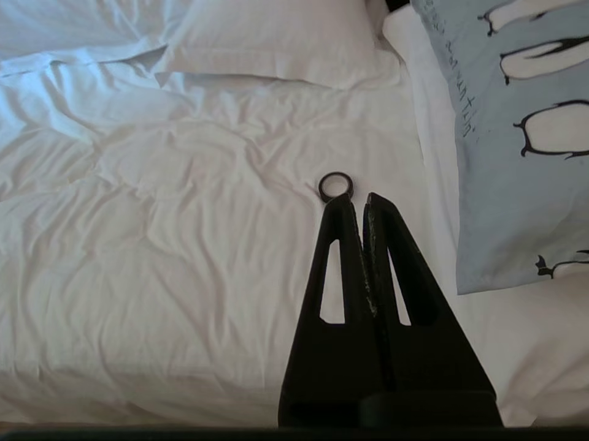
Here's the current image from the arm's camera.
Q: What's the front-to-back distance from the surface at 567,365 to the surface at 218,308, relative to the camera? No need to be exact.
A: Around 17 cm.
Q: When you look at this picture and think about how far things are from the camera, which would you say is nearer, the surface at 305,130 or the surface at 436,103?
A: The surface at 436,103.
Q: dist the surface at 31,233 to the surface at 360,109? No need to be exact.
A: Around 60 cm.
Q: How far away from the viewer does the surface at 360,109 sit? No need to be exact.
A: Around 75 cm.
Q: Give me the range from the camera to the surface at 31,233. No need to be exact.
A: Around 66 cm.
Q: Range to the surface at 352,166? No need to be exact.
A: Around 66 cm.
